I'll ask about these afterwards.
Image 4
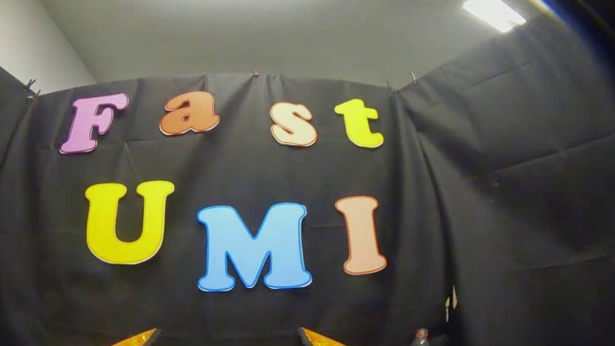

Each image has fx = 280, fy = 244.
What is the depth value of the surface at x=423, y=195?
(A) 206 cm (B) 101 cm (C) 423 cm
B
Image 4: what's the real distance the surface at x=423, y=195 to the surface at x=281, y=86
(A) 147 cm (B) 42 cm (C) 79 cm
C
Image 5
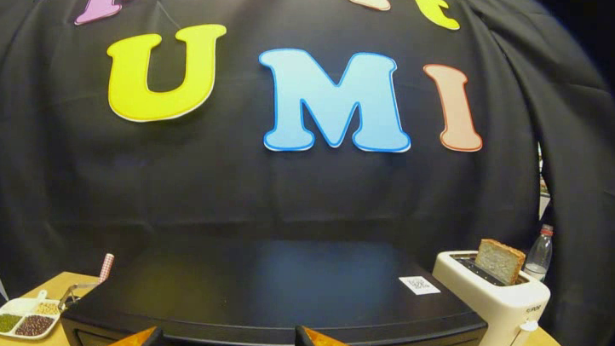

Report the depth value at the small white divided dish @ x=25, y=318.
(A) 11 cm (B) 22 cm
B
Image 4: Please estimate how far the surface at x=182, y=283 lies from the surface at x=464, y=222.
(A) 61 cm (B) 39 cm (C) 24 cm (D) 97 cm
D
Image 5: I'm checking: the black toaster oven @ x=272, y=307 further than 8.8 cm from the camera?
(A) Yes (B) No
A
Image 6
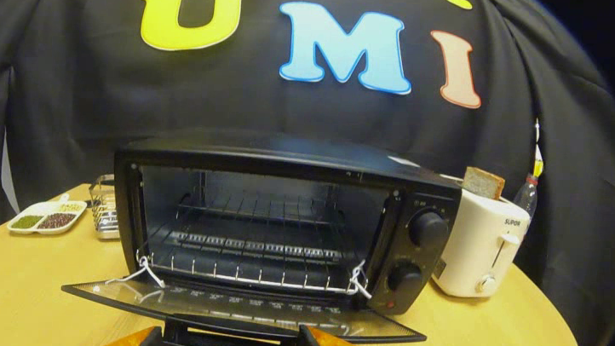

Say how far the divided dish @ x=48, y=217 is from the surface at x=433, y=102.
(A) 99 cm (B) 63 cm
A
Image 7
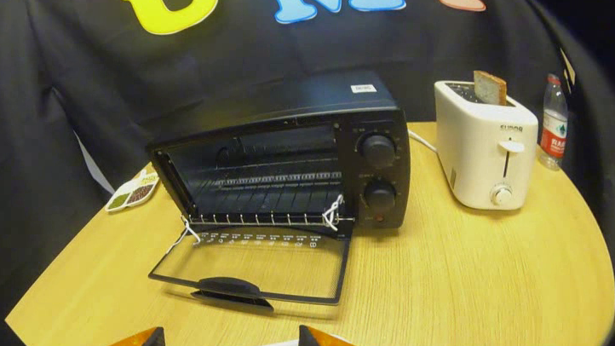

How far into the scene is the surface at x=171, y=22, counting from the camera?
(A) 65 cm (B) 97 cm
A
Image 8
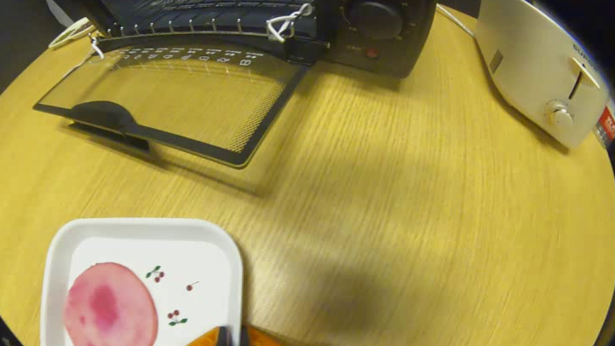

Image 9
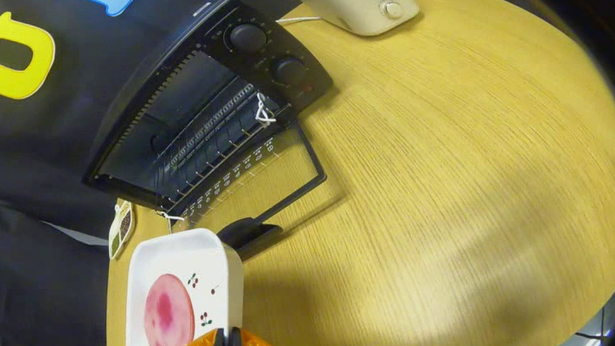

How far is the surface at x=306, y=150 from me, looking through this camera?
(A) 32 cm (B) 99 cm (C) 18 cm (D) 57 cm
A
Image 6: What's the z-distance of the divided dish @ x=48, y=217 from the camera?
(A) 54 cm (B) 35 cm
B
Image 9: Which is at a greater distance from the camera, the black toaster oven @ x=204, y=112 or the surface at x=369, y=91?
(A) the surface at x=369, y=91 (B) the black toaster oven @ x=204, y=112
B
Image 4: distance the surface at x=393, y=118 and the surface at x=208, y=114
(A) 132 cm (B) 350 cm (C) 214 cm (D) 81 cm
D
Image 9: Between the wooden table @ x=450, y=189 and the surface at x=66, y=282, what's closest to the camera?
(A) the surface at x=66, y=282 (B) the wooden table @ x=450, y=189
B
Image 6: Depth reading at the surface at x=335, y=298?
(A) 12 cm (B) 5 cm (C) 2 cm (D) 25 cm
D
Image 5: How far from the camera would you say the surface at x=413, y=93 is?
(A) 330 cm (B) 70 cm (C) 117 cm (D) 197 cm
B
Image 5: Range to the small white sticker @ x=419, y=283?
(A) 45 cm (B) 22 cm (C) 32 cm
B
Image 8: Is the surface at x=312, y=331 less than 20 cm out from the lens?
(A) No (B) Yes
B
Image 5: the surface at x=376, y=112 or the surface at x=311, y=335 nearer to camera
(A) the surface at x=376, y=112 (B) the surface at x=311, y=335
B
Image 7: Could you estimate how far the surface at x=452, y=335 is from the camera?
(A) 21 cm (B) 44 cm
A
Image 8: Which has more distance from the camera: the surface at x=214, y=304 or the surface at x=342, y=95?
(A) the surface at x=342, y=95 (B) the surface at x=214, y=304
A
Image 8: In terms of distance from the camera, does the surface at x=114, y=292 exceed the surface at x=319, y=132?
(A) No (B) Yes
A
